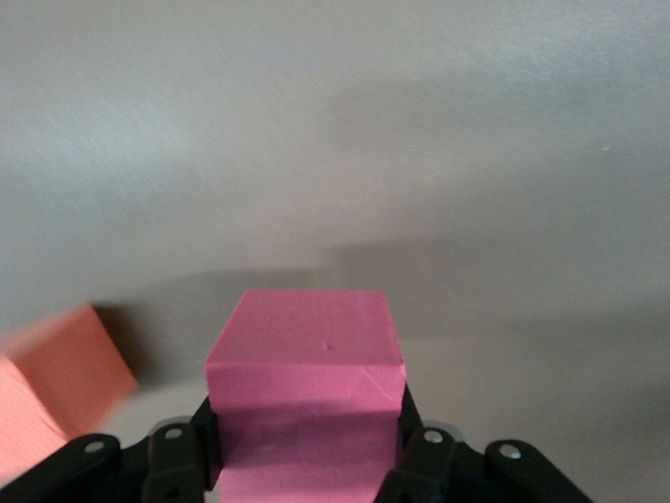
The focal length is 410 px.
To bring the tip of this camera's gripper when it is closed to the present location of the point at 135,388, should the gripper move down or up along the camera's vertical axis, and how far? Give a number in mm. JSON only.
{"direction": "down", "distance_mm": 23}

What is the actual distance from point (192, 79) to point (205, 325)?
0.454 ft

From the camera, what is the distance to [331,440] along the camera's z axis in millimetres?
128

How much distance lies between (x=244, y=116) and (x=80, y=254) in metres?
0.125

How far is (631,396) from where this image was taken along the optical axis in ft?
0.867

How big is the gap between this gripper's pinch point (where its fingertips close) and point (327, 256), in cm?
9.3

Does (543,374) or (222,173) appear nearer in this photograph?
(222,173)

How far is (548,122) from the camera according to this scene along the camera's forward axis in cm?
21.2

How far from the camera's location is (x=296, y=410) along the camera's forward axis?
0.406ft

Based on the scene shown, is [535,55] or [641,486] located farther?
[641,486]

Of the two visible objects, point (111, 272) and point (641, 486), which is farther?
point (641, 486)

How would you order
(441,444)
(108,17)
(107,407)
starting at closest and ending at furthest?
(441,444)
(108,17)
(107,407)

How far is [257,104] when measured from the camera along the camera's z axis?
0.683ft

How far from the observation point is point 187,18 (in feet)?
0.643

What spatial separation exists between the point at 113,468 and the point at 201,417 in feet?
0.088

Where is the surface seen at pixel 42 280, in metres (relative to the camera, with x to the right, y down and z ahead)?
(-0.175, 0.014, 0.237)

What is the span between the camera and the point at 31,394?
0.190 meters

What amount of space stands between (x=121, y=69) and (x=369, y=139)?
13.0 centimetres

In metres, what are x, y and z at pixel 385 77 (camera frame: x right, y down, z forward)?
(0.024, -0.090, 0.204)

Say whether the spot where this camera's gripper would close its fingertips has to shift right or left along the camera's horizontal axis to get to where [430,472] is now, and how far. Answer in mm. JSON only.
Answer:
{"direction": "right", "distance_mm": 32}

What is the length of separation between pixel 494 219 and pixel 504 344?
81 millimetres

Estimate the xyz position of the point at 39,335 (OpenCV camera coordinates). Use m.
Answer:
(-0.156, 0.042, 0.210)

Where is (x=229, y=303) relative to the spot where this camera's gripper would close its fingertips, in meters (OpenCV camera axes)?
(-0.054, -0.034, 0.077)

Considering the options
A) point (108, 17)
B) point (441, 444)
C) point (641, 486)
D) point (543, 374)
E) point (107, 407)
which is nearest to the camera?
point (441, 444)

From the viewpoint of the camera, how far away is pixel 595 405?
10.47 inches

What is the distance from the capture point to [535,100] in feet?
0.683

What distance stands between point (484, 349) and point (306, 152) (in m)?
0.161
